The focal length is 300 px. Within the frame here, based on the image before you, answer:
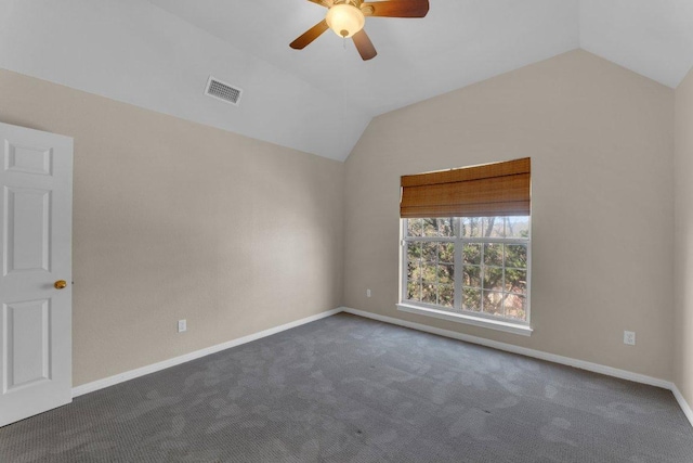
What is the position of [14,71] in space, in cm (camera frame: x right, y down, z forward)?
(-229, -111, 206)

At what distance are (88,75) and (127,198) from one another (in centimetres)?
97

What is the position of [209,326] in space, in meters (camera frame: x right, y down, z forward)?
(-1.45, 1.01, 3.15)

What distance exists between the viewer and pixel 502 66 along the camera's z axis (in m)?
3.05

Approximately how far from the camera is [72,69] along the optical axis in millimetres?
2221

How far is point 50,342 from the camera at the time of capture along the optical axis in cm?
214

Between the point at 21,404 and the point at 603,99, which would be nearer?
the point at 21,404

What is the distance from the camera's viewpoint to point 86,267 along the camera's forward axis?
2.38 metres

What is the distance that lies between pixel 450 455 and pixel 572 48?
350 cm

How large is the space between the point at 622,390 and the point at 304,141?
4.07m

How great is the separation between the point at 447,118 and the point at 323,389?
3.22 m

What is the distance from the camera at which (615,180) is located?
2.65m

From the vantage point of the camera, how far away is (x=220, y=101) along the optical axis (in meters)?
2.97

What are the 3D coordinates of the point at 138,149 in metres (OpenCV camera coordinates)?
(-1.85, -0.73, 2.65)

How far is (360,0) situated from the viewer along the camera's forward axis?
170 cm

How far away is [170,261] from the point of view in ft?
9.42

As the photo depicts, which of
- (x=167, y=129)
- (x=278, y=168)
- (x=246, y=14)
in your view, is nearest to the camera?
(x=246, y=14)

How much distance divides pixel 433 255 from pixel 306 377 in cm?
220

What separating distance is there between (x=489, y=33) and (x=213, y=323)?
3.82m

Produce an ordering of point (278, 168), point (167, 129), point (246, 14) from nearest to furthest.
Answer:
point (246, 14) < point (167, 129) < point (278, 168)

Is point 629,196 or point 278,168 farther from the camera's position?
point 278,168

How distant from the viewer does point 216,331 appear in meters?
3.20

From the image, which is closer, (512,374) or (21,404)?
(21,404)
